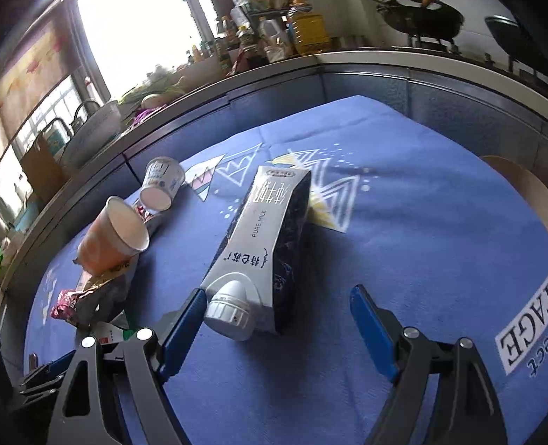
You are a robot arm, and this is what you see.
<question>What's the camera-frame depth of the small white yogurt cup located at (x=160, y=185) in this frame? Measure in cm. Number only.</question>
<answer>26.2</answer>
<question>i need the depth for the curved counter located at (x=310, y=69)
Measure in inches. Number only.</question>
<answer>25.1</answer>
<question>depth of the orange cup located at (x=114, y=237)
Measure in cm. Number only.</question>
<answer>17.1</answer>
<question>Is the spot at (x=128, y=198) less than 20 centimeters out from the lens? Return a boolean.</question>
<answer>False</answer>
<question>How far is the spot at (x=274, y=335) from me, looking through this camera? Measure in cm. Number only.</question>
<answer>13.1</answer>
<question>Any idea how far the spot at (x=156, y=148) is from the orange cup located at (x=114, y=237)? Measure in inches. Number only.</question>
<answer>20.3</answer>
